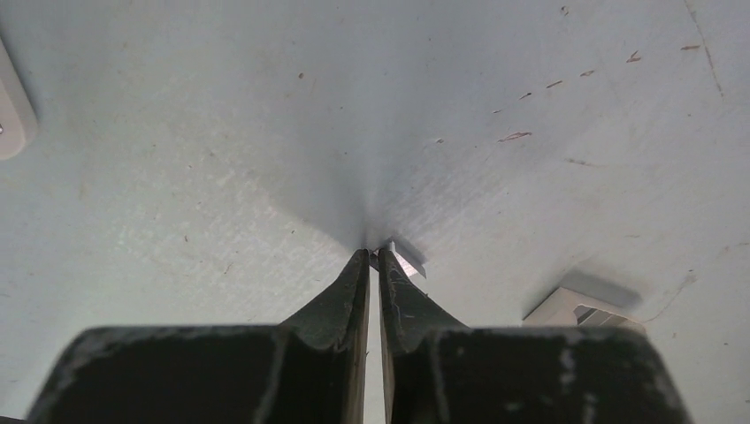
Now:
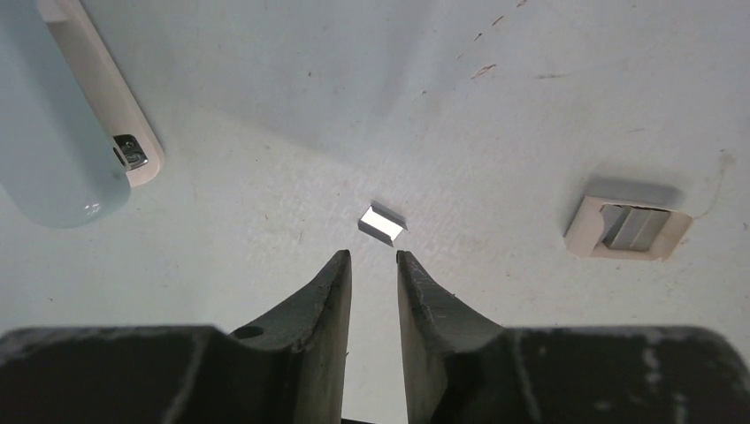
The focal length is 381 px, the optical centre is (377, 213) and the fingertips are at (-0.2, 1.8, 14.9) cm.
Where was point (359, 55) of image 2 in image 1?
[376, 71]
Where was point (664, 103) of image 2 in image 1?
[667, 217]
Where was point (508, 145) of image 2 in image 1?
[507, 221]
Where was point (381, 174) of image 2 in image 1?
[354, 220]
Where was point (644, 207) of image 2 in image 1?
[606, 310]
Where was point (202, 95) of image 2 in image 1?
[127, 58]
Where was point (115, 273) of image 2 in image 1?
out of view
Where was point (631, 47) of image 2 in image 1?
[667, 155]
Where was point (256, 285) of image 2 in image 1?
[149, 313]
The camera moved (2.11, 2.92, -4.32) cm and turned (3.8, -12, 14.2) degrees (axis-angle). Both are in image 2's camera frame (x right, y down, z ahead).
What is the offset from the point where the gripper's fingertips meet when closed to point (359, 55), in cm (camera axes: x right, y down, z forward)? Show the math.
In image 1: (376, 71)
Lens distortion: small
Without the rotation = (376, 71) rotated by (-3.8, 12, -14.2) degrees = (423, 92)
Disparity in x = 423 - 359 = 64 px
Pixels from centre = 423 - 377 = 46 px
Depth = (focal length * move right - pixels from centre * move ahead) / disparity = (381 * 2.11 - 46 * (-4.32)) / 64 = (803.91 - (-198.72)) / 64 = 1002.63 / 64 = 15.7 cm
Right of the camera = (x - centre x) * depth / focal length = (359 - 377) * 15.7 / 381 = -0.7 cm
Down from the camera = (y - centre y) * depth / focal length = (55 - 213) * 15.7 / 381 = -6.5 cm
Offset = (right, down, depth) - fingertips = (-0.7, -6.5, 15.7) - (-0.2, 1.8, 14.9) = (-0.5, -8.3, 0.8) cm
Is that point where the fingertips would close? no
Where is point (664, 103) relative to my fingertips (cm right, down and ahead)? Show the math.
In image 1: (667, 217)
Lens distortion: small
Without the rotation = (667, 217) rotated by (-3.8, 12, -14.2) degrees = (810, 148)
Disparity in x = 810 - 664 = 146 px
Pixels from centre = 810 - 377 = 433 px
Depth = (focal length * move right - pixels from centre * move ahead) / disparity = (381 * 2.11 - 433 * (-4.32)) / 146 = (803.91 - (-1870.56)) / 146 = 2674.47 / 146 = 18.3 cm
Right of the camera ~ 14.0 cm
Down from the camera ~ -5.3 cm
Offset = (right, down, depth) - fingertips = (14.0, -5.3, 18.3) - (-0.2, 1.8, 14.9) = (14.2, -7.1, 3.4) cm
Is that point where the fingertips would close? no
